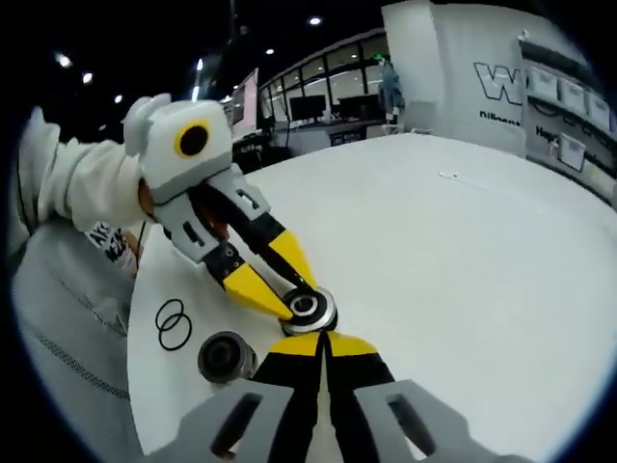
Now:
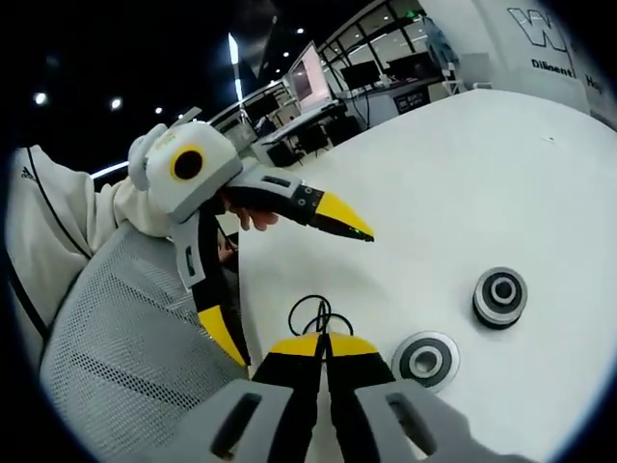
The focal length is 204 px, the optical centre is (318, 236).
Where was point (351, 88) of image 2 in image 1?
[295, 118]
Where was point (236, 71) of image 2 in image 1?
[198, 78]
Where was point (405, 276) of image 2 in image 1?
hidden
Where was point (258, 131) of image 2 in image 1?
hidden
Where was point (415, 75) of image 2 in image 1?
[358, 115]
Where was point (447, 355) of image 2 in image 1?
[235, 348]
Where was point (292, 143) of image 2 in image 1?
hidden
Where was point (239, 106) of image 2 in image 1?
hidden
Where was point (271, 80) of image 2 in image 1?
[225, 96]
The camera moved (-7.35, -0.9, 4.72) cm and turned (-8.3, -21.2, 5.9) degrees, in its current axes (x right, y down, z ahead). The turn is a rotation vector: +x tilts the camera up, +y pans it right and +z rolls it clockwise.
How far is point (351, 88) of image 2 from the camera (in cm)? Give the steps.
In image 1: (295, 118)
Lens distortion: too large to triangulate
Estimated depth ≈ 206.2 cm
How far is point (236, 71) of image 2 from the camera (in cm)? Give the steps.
In image 1: (198, 78)
Lens distortion: too large to triangulate
Estimated depth ≈ 302.4 cm
